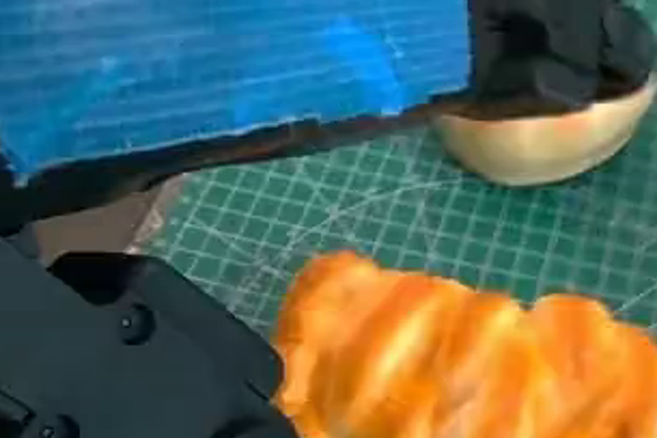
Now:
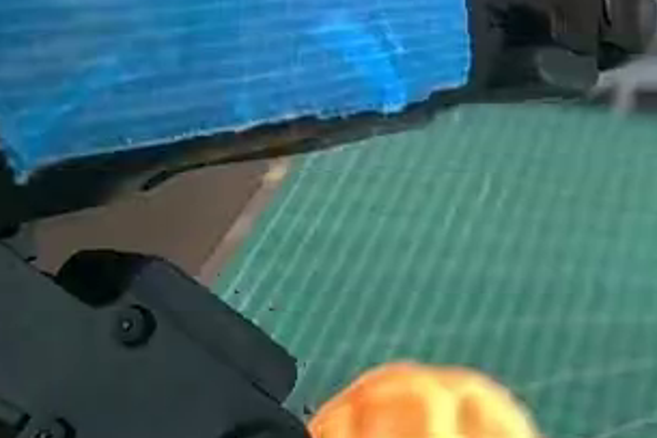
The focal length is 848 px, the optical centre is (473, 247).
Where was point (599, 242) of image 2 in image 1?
out of view
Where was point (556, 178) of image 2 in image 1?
out of view
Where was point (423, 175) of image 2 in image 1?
out of view
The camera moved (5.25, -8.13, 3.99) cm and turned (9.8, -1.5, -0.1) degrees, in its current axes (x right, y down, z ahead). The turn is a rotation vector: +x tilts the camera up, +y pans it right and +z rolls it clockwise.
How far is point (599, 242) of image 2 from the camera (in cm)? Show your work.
Same point in image 1: out of view, so can't triangulate
Estimated depth ≈ 37.7 cm
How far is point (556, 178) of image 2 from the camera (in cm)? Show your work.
Same point in image 1: out of view, so can't triangulate
Estimated depth ≈ 41.0 cm
